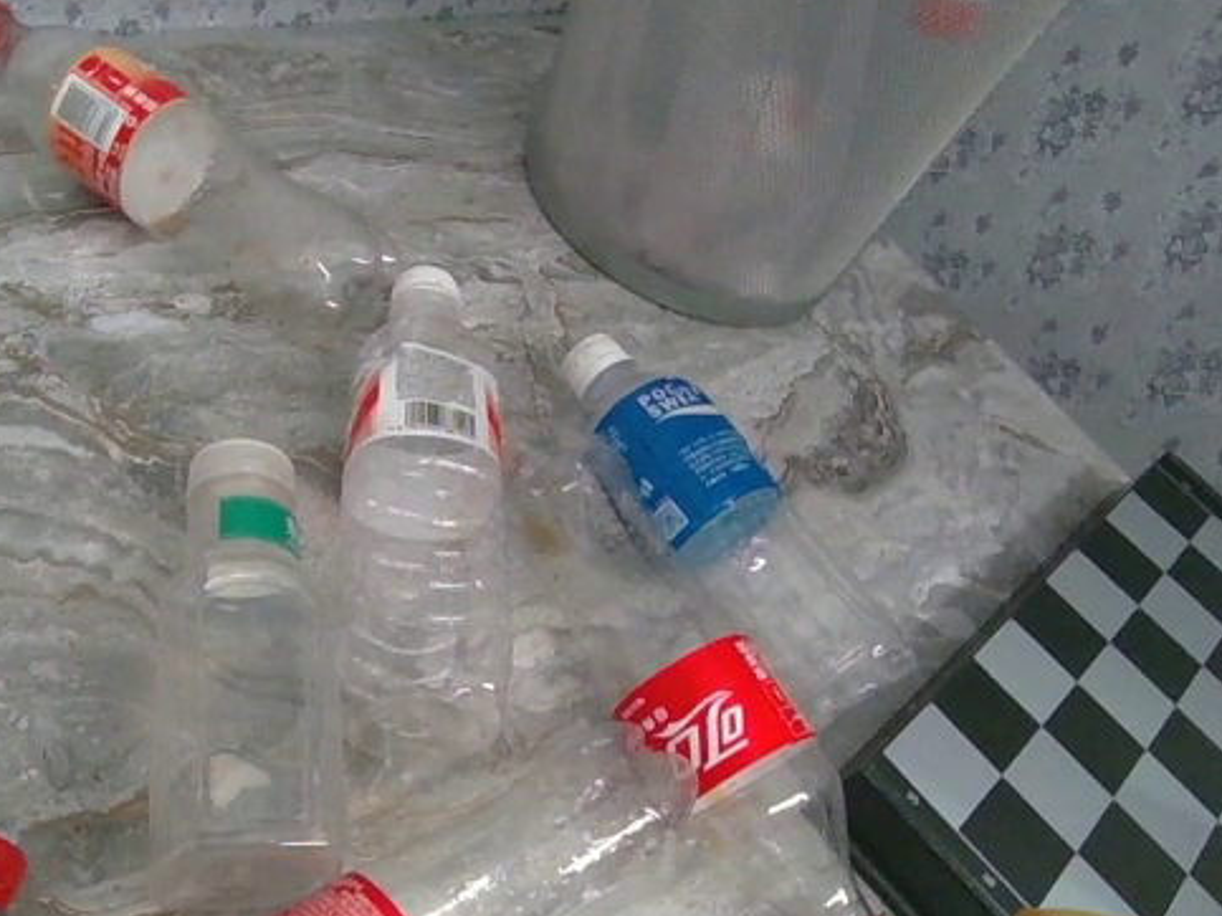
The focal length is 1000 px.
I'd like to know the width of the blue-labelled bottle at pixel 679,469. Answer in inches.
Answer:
2.2 in.
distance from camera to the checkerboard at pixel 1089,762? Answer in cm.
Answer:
41.9 cm.
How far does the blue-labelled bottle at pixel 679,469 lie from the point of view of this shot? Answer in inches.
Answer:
16.4 in.
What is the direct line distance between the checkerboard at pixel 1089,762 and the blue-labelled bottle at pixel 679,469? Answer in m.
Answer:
0.215 m.
